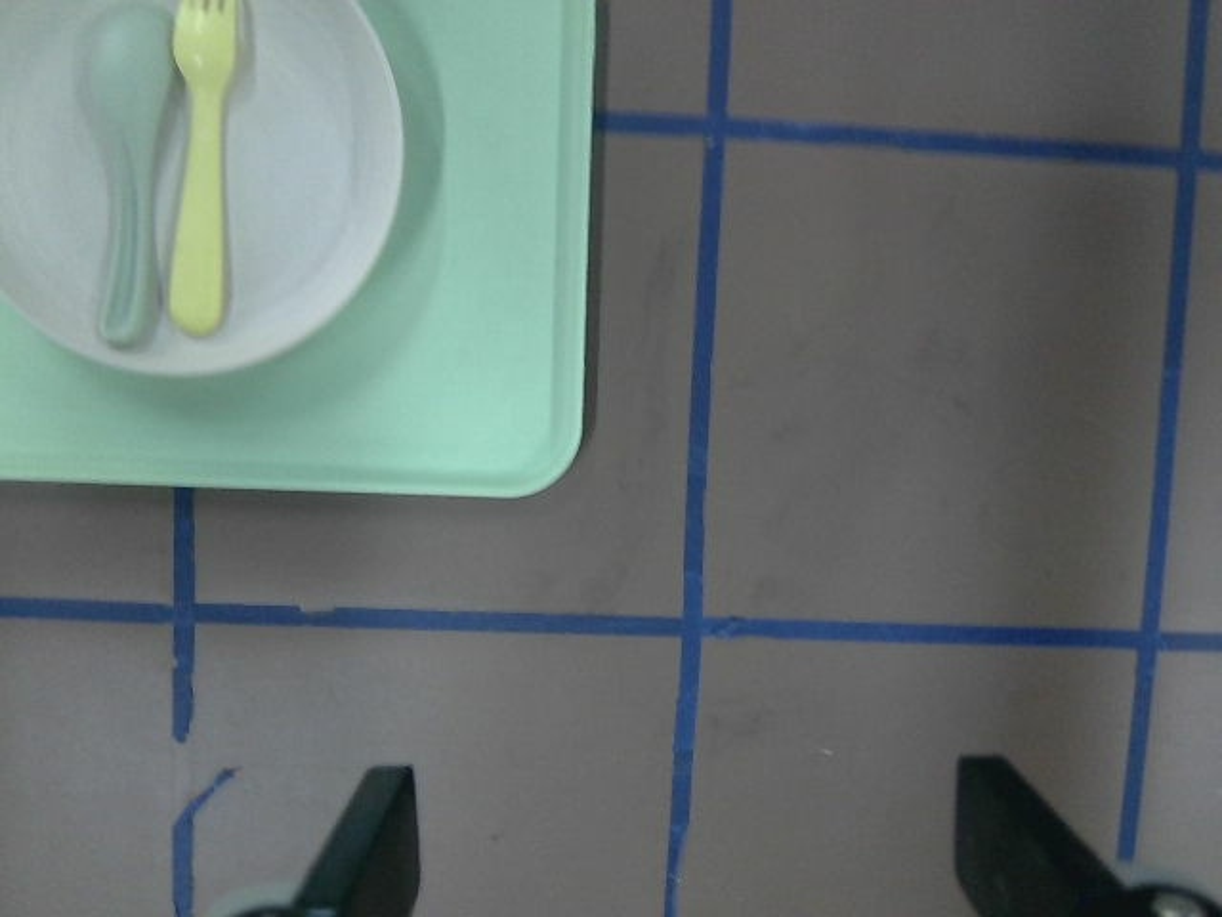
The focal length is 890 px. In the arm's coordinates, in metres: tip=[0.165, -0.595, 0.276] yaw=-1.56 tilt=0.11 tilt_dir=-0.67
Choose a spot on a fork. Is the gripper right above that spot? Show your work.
Fork: at (214, 71)
Spot straight below the gripper: (607, 571)
Gap right in the image: about -0.169 m
Gap up in the image: about 0.230 m
Image right, in the arm's axes = (cos(yaw), sin(yaw)) = (cos(-1.56), sin(-1.56)) = (0.011, -1.000)
Image up, in the arm's axes = (-sin(yaw), cos(yaw)) = (1.000, 0.011)
Move = gap right * image right + gap up * image up = -0.169 * (0.011, -1.000) + 0.230 * (1.000, 0.011) = (0.228, 0.172) m
Target = tip + move = (0.165, -0.595) + (0.228, 0.172) = (0.393, -0.423) m
Distance to move = sqrt(0.228^2 + 0.172^2) = 0.286 m
Lined up (within 0.02 m)? 0.286 >= 0.02, so no
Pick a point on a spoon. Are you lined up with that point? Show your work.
Spoon: at (128, 65)
Spot straight below the gripper: (607, 571)
Gap right in the image: about -0.204 m
Gap up in the image: about 0.230 m
Image right, in the arm's axes = (cos(yaw), sin(yaw)) = (cos(-1.56), sin(-1.56)) = (0.011, -1.000)
Image up, in the arm's axes = (-sin(yaw), cos(yaw)) = (1.000, 0.011)
Move = gap right * image right + gap up * image up = -0.204 * (0.011, -1.000) + 0.230 * (1.000, 0.011) = (0.228, 0.207) m
Target = tip + move = (0.165, -0.595) + (0.228, 0.207) = (0.393, -0.388) m
Distance to move = sqrt(0.228^2 + 0.207^2) = 0.308 m
Lined up (within 0.02 m)? 0.308 >= 0.02, so no
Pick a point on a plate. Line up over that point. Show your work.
Plate: at (316, 119)
Spot straight below the gripper: (607, 571)
Gap right in the image: about -0.128 m
Gap up in the image: about 0.211 m
Image right, in the arm's axes = (cos(yaw), sin(yaw)) = (cos(-1.56), sin(-1.56)) = (0.011, -1.000)
Image up, in the arm's axes = (-sin(yaw), cos(yaw)) = (1.000, 0.011)
Move = gap right * image right + gap up * image up = -0.128 * (0.011, -1.000) + 0.211 * (1.000, 0.011) = (0.210, 0.130) m
Target = tip + move = (0.165, -0.595) + (0.210, 0.130) = (0.375, -0.465) m
Distance to move = sqrt(0.210^2 + 0.130^2) = 0.247 m
Already lined up (within 0.02 m)? 0.247 >= 0.02, so no
